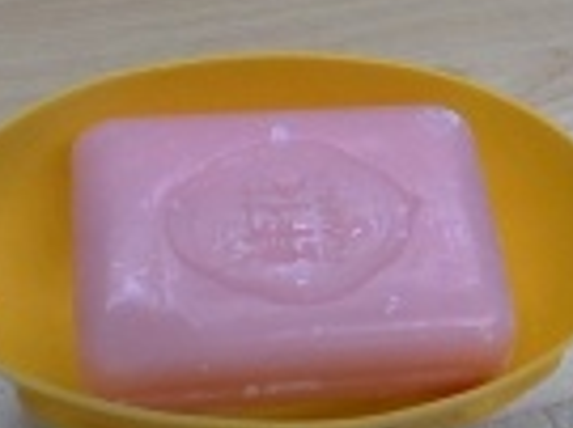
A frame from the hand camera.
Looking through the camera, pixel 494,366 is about 0.161 m away.
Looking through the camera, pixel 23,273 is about 0.173 m away.
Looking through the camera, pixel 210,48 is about 0.254 m away.
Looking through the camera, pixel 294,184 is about 0.166 m away.
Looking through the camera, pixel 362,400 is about 0.159 m away.
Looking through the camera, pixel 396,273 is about 0.160 m away.
